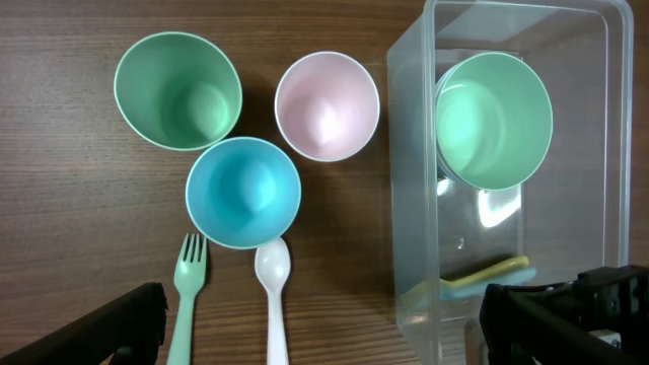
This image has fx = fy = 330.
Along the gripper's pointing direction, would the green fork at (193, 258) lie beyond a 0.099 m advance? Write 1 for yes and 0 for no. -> 1
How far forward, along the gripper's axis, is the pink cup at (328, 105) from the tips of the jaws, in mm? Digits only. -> 241
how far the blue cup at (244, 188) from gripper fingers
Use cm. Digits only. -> 21.9
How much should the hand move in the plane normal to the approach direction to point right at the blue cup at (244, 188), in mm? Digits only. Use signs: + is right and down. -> -73, 64
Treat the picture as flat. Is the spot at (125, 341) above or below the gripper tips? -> below
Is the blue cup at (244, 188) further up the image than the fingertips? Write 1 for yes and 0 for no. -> 1
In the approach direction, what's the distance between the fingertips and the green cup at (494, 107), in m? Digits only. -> 0.259
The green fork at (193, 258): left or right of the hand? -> left
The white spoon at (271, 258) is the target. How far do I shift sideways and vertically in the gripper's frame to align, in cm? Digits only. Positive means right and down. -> -5.0, 12.5
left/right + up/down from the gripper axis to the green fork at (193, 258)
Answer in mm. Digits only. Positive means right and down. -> -118, 117
